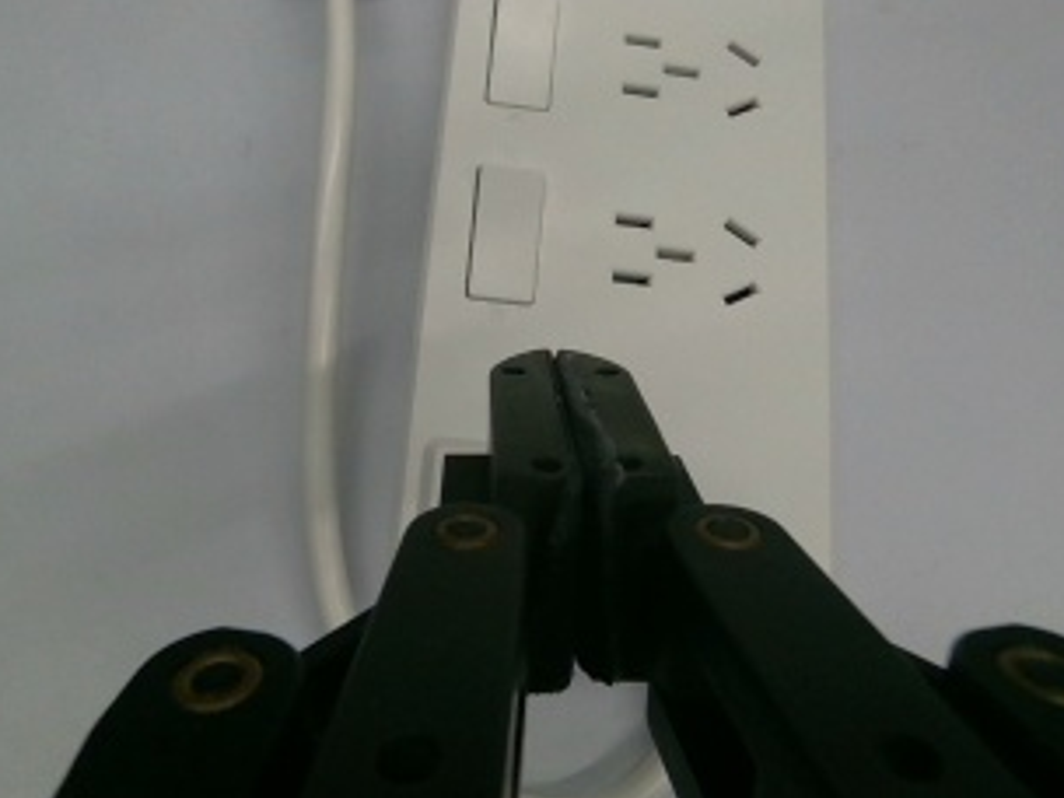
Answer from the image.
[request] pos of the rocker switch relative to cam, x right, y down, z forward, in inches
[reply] (0.1, -1.4, 6.1)
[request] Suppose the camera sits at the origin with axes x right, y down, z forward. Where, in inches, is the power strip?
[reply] (2.3, -0.5, 6.1)
